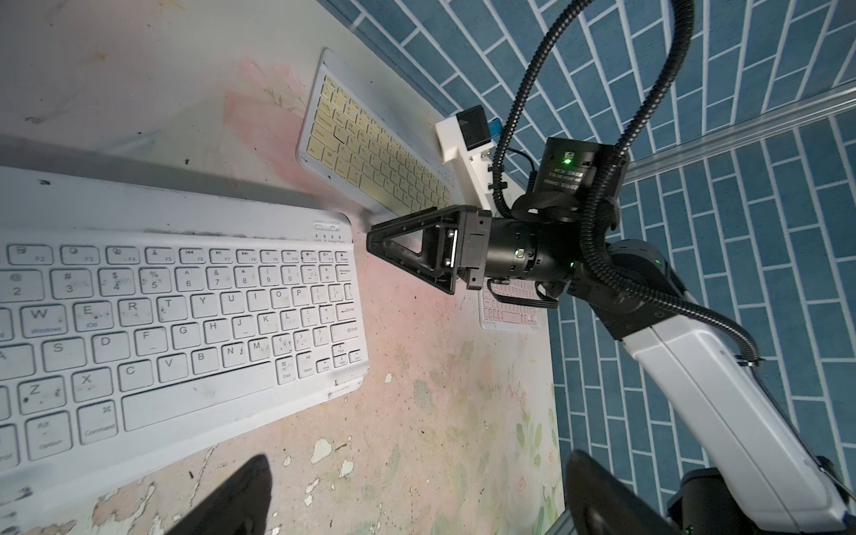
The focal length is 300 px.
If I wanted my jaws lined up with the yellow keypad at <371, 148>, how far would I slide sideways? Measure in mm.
59 millimeters left to line up with the yellow keypad at <371, 148>.

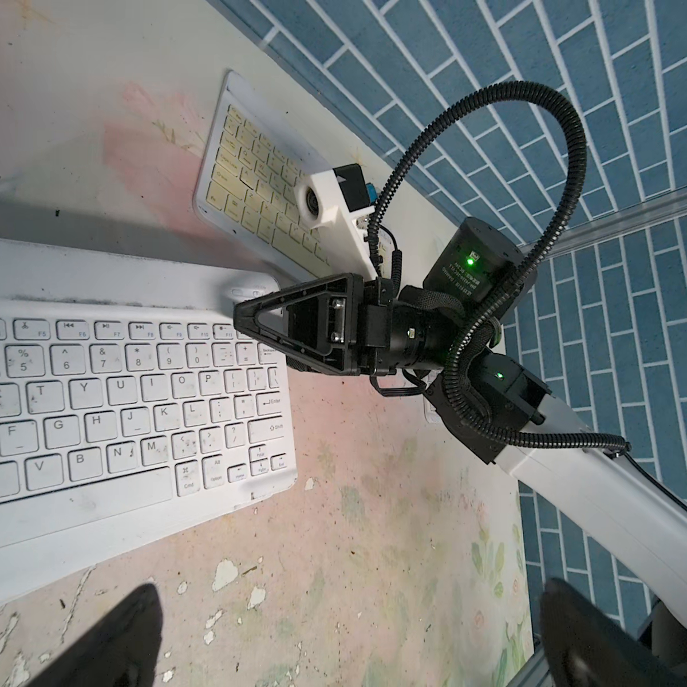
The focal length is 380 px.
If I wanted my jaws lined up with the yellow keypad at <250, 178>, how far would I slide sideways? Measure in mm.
91 millimeters left to line up with the yellow keypad at <250, 178>.

